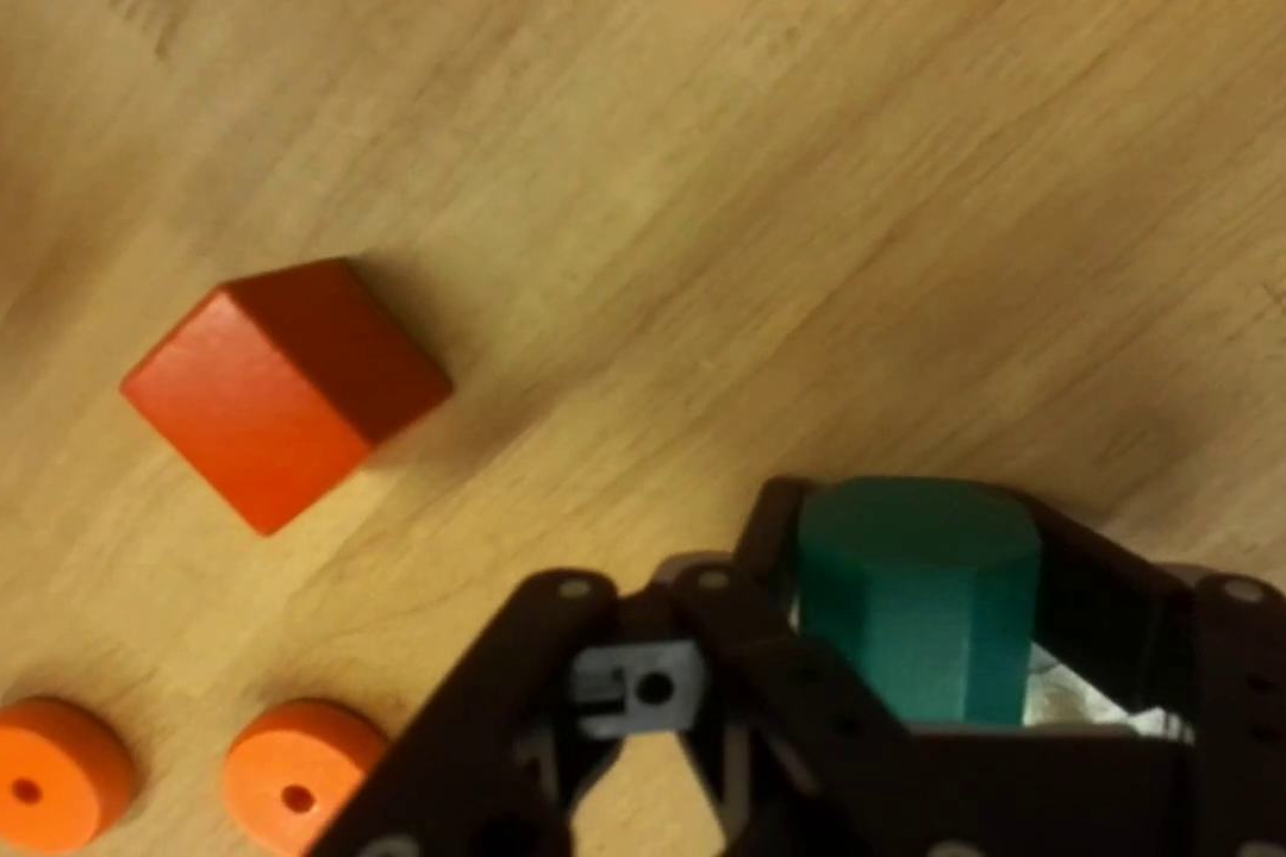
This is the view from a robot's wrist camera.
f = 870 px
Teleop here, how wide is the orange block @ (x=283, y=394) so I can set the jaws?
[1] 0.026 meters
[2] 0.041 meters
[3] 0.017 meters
[2] 0.041 meters
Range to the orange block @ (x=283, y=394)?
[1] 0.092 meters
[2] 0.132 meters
[2] 0.132 meters
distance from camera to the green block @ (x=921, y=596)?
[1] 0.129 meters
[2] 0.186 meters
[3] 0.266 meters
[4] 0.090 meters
[1] 0.129 meters
